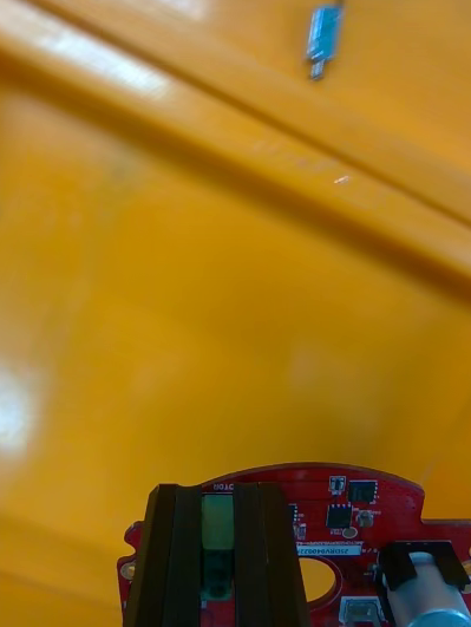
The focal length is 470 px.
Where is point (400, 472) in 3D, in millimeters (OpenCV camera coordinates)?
(94, 91, 274)

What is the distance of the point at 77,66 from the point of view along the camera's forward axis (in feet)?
0.46

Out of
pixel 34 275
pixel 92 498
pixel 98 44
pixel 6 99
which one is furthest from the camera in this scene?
pixel 92 498

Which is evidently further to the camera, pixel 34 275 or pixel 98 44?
pixel 34 275

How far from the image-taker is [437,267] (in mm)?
230

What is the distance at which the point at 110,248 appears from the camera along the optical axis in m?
0.22

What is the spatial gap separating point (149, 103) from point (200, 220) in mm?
79

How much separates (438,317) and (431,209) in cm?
10.0

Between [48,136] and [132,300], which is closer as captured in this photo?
[48,136]

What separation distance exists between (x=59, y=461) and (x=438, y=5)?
289 mm

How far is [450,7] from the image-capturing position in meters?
0.19

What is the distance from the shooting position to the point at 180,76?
0.14 metres

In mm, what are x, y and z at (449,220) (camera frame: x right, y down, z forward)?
(74, -32, 160)

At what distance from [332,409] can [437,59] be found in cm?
17.8

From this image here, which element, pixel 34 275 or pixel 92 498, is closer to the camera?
pixel 34 275

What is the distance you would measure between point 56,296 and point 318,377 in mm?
140

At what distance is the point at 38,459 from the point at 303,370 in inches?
5.97

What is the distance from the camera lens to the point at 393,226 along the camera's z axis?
0.528 ft

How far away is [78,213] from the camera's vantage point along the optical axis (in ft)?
0.69

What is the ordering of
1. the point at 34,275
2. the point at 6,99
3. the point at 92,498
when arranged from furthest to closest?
the point at 92,498
the point at 34,275
the point at 6,99

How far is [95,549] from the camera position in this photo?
277 millimetres

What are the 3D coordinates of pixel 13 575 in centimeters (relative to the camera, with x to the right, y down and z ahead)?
(-13.1, 15.4, 27.8)

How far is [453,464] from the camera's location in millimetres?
268
